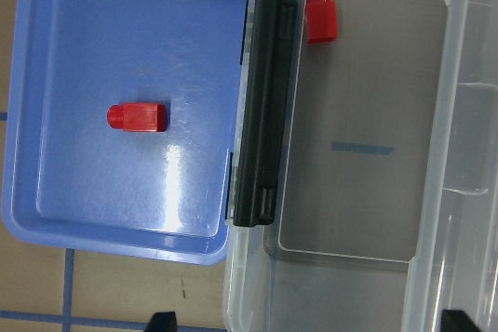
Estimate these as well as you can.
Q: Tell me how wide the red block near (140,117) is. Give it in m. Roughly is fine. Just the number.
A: 0.03
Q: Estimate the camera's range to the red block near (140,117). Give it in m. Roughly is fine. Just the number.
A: 0.46
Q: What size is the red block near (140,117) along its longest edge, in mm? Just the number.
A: 61
